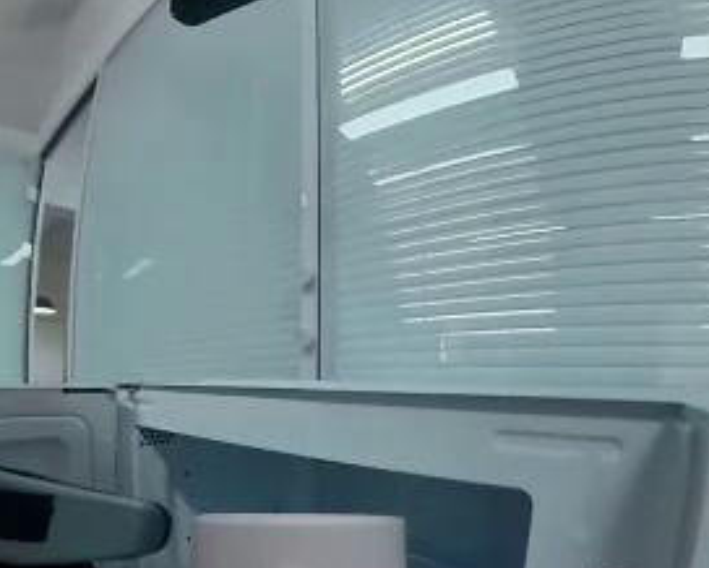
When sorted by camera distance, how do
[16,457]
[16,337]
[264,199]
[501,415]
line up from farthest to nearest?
1. [16,337]
2. [264,199]
3. [16,457]
4. [501,415]

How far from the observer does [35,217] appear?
2.248 meters

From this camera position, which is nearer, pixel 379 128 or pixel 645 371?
pixel 645 371

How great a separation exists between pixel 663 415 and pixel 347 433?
0.443 feet

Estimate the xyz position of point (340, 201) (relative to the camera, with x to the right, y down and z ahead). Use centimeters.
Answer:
(-2.1, -12.8, 63.3)

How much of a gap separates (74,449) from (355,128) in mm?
587

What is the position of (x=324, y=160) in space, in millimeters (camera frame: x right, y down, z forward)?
(-46, -202, 659)

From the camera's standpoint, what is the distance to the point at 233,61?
0.921 m

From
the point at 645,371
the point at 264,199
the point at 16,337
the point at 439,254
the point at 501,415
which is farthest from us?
the point at 16,337

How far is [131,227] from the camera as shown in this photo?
1.141m

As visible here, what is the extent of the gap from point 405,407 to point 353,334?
0.400 metres

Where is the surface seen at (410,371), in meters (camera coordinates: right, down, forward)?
(0.076, 0.113, 0.517)

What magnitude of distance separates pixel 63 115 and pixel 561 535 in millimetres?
2855

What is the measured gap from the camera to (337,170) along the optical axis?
64.9 cm

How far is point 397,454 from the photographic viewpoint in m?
0.167

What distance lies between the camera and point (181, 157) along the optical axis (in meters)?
1.002

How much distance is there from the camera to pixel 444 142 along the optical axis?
0.560 m

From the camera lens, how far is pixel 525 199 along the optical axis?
48.3 centimetres

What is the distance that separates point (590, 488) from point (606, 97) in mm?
486

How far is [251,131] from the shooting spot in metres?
0.815

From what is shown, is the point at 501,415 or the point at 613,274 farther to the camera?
the point at 613,274

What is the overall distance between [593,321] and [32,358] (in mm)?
2870

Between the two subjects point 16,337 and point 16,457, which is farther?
point 16,337
